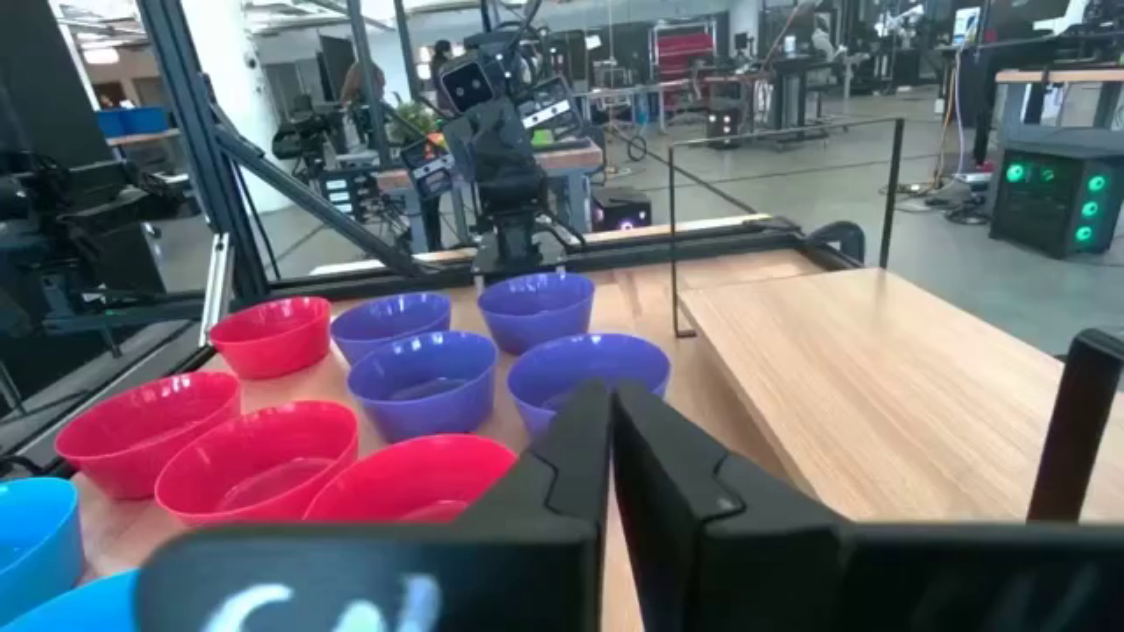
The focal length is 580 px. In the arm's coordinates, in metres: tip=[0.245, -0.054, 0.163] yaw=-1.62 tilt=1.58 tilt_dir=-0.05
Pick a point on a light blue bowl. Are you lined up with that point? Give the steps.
Light blue bowl: at (37, 562)
Going straight down, the gripper lands: below the image
Gap right in the image: about -0.356 m
Gap up in the image: about 0.184 m
Image right, in the arm's axes = (cos(yaw), sin(yaw)) = (cos(-1.62), sin(-1.62)) = (-0.049, -0.999)
Image up, in the arm's axes = (-sin(yaw), cos(yaw)) = (0.999, -0.049)
Move = gap right * image right + gap up * image up = -0.356 * (-0.049, -0.999) + 0.184 * (0.999, -0.049) = (0.201, 0.347) m
Goal = tip + move = (0.245, -0.054) + (0.201, 0.347) = (0.446, 0.293) m
Length of the move = sqrt(0.201^2 + 0.347^2) = 0.401 m
Lined up (within 0.02 m)? 0.401 >= 0.02, so no
